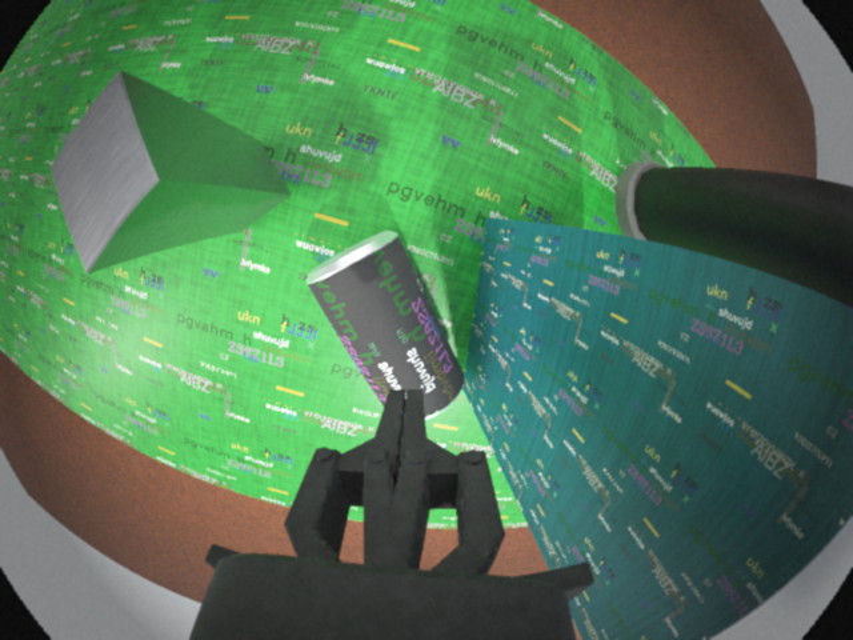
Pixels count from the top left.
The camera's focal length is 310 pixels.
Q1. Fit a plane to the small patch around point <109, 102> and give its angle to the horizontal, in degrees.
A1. approximately 0 degrees

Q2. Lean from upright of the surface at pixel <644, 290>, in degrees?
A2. approximately 0 degrees

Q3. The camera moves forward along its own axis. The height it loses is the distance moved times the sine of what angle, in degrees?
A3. approximately 68 degrees

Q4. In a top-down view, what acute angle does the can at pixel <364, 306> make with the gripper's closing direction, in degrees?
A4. approximately 67 degrees

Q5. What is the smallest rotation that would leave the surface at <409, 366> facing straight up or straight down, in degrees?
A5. approximately 8 degrees

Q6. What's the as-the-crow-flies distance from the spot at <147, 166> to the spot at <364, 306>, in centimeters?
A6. approximately 12.8 centimetres

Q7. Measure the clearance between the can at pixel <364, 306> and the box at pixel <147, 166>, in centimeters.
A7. approximately 5.5 centimetres

